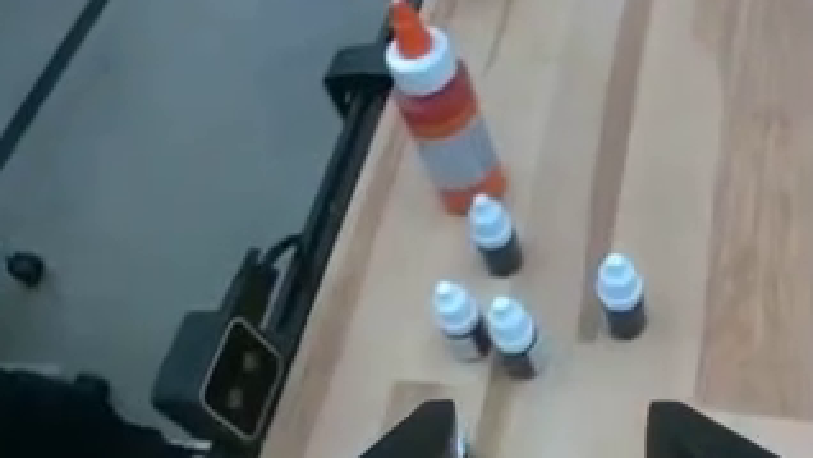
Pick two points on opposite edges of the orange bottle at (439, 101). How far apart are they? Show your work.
Actual size ~ 3.2 cm
Edge pixels: (405, 117), (472, 86)
Size in pixels = sqrt((472 - 405)**2 + (117 - 86)**2) = 74 px
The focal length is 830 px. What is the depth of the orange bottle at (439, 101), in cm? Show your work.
Distance = focal length * actual size / size in pixels = 830 * 3.2 / 74 = 35.9 cm
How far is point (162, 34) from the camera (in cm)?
205.9
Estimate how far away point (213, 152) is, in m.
1.770
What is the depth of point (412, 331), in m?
0.389
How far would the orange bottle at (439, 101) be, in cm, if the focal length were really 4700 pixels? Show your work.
Distance = focal length * actual size / size in pixels = 4700 * 3.2 / 74 = 203.2 cm
